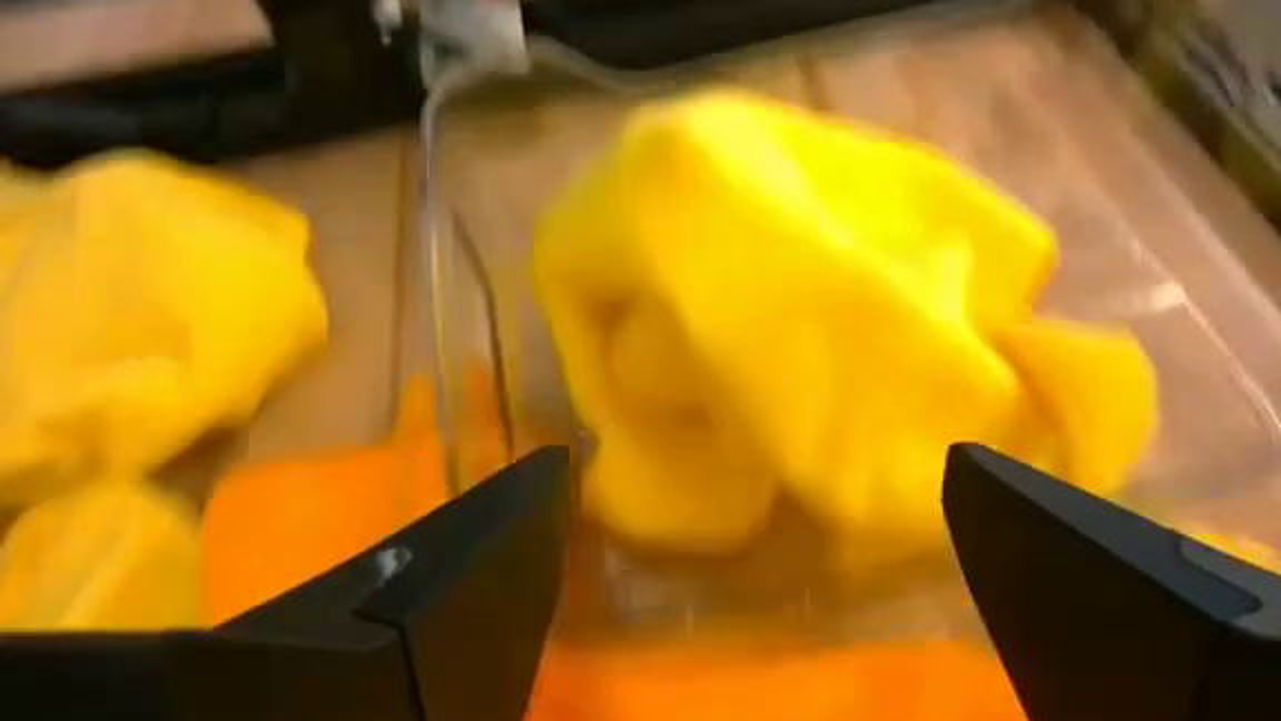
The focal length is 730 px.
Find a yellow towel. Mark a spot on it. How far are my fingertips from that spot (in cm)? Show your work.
Where the fingertips would meet: at (778, 483), depth ≈ 10.9 cm
Yellow towel: at (792, 274), depth ≈ 15.2 cm
Forward = object depth - fingertip depth = 15.2 - 10.9 = 4.3 cm
Right of the fingertips ≈ 0.7 cm
Down from the fingertips ≈ -3.6 cm
Distance = √(forward² + right² + down²) = √(4.3² + 0.7² + (-3.6)²) = 5.7 cm
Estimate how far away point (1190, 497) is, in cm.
22.4
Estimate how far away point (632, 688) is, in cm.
17.5
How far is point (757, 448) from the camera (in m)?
0.156
